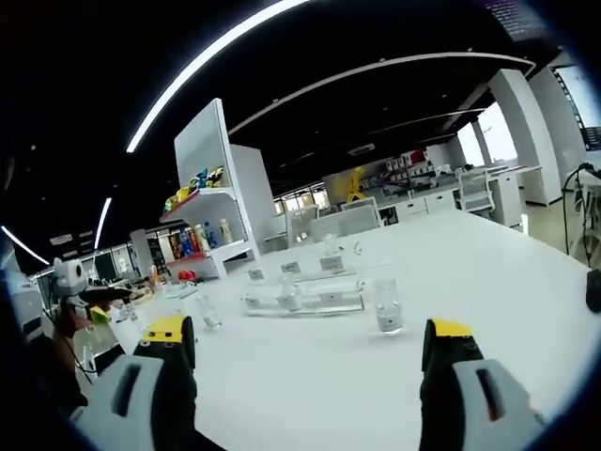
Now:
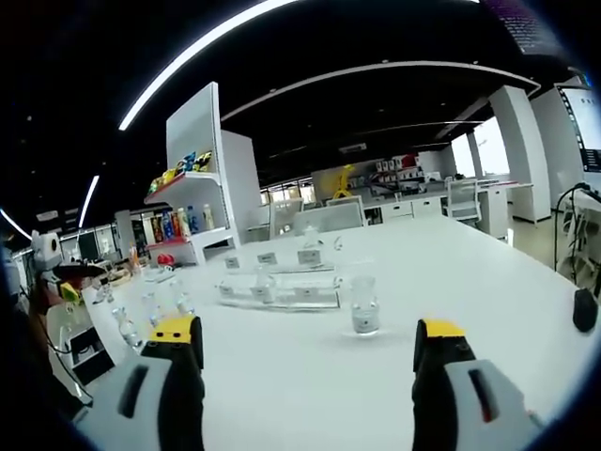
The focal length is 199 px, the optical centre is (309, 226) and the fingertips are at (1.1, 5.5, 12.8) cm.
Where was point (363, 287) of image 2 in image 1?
[386, 287]
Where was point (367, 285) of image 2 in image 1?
[389, 286]
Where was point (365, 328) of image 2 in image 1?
[390, 326]
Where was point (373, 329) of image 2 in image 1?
[397, 327]
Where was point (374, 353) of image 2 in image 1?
[398, 351]
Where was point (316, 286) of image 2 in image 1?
[340, 290]
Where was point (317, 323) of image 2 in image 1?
[344, 326]
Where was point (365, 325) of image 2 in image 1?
[390, 324]
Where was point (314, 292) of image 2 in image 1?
[338, 297]
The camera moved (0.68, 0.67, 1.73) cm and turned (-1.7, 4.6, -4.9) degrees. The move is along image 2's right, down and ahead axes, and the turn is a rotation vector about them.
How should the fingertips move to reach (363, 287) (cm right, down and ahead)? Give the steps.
In image 1: (386, 287)
Lens distortion: small
With the camera's turn undone = (386, 287) rotated by (1.7, -4.6, 4.9) degrees = (363, 285)
Shift in y = 285 - 287 = -2 px, too small to triangulate
Estimated depth ~ 26.4 cm
Right of the camera ~ 7.7 cm
Down from the camera ~ 8.5 cm
From the fingertips = (right, down, depth) - fingertips = (7.7, 8.5, 26.4) - (1.1, 5.5, 12.8) = (6.6, 3.0, 13.6) cm
Between the fingers? no
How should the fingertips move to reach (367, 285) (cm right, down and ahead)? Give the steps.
In image 1: (389, 286)
Lens distortion: small
With the camera's turn undone = (389, 286) rotated by (1.7, -4.6, 4.9) degrees = (365, 284)
Shift in x = 365 - 367 = -2 px, too small to triangulate
Estimated depth ~ 26.2 cm
Right of the camera ~ 8.2 cm
Down from the camera ~ 8.3 cm
From the fingertips = (right, down, depth) - fingertips = (8.2, 8.3, 26.2) - (1.1, 5.5, 12.8) = (7.1, 2.8, 13.4) cm
Between the fingers? no
